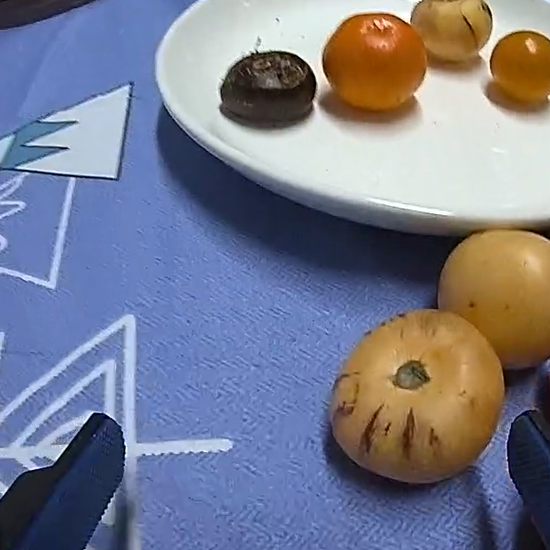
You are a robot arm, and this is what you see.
Query: Picture this frame reflected across its horizontal center line. On which side of the dark brown fruit located at (266,87), right or left, does the smaller orange fruit located at (372,53) land?
Result: right
Query: Which side edge, left or right, would the smaller orange fruit located at (372,53) leave the frame through if it took the shortest horizontal path out?
Result: right
Query: If the robot shifts sideways to the camera's left, does it go toward or away from the white plate located at (461,162)?
Result: away from
